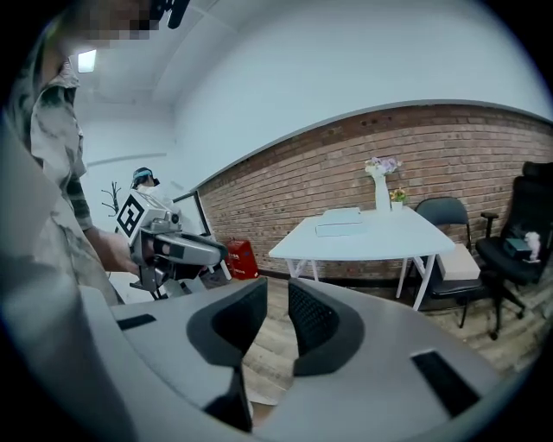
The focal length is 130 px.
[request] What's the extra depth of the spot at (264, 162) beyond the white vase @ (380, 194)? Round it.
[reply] 52cm
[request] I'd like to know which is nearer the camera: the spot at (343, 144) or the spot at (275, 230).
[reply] the spot at (343, 144)
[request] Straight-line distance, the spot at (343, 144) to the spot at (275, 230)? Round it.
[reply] 102cm
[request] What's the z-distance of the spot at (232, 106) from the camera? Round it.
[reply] 108cm
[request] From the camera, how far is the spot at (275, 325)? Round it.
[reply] 99cm
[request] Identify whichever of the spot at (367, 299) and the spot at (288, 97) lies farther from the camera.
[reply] the spot at (288, 97)
